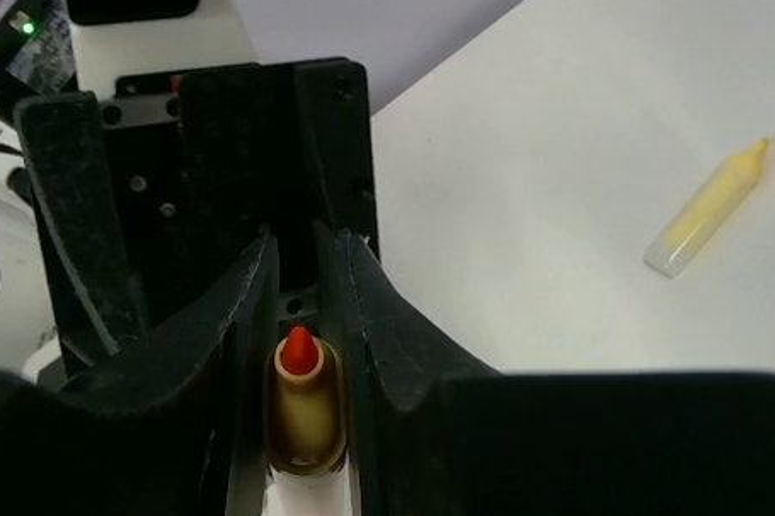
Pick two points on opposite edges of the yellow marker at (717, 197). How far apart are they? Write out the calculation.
Real size ≈ 10.3 cm
Edges: (656, 269), (767, 140)
Size in pixels = √((767 − 656)² + (269 − 140)²) = 170 px
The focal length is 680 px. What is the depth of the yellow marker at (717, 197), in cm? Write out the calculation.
Depth = focal length × real size / size in pixels = 680 × 10.3 / 170 = 41.2 cm
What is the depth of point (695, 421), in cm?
3.2
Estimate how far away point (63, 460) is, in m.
0.038
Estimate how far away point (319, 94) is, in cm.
21.4
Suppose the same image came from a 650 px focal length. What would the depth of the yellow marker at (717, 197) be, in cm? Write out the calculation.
Depth = focal length × real size / size in pixels = 650 × 10.3 / 170 = 39.4 cm
